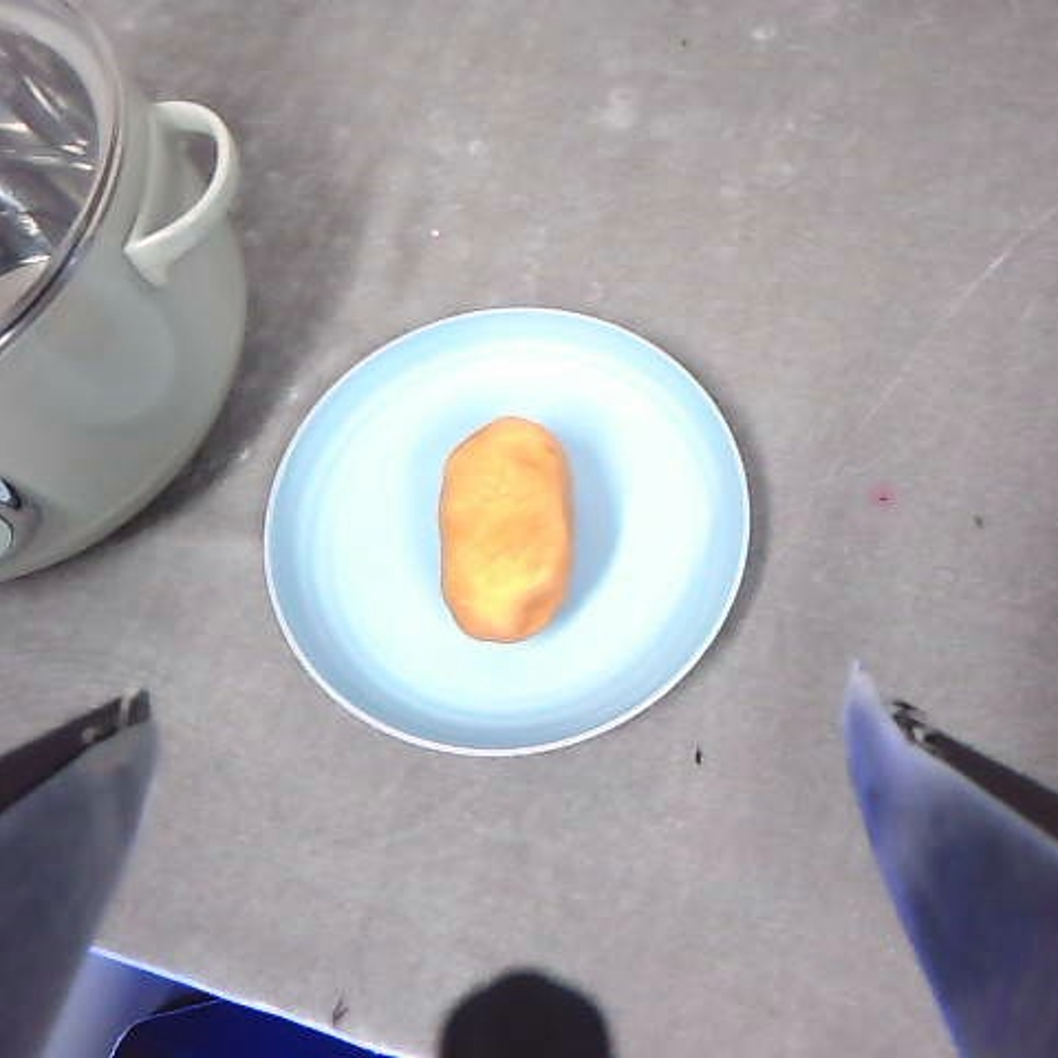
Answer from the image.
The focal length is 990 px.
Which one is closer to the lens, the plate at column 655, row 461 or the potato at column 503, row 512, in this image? potato
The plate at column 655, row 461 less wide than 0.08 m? No
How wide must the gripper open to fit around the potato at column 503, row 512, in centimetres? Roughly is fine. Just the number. 5
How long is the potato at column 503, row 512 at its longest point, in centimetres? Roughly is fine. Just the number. 9
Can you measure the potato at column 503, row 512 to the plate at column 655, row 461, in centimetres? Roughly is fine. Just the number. 9
